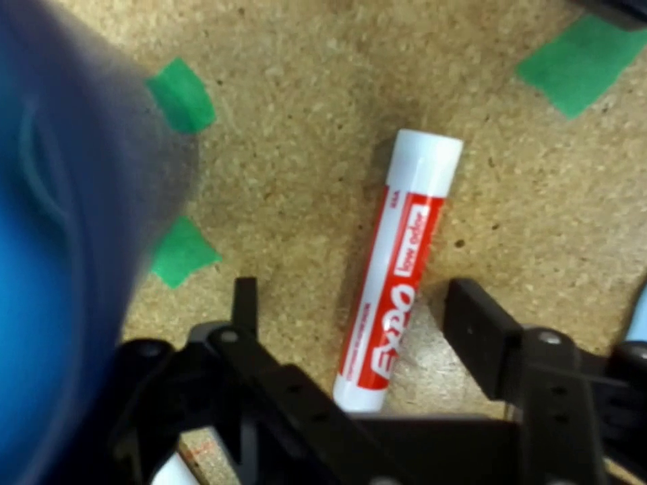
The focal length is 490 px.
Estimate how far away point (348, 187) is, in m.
0.16
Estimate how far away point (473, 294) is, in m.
0.15
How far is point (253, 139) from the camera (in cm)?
15.6
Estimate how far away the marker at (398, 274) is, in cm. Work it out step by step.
Real span ~ 1.6 cm
Edges: (367, 266), (420, 280)
Span in pixels = sqrt((420 - 367)**2 + (280 - 266)**2) = 55 px
Distance = focal length * real span / span in pixels = 490 * 1.6 / 55 = 14.3 cm
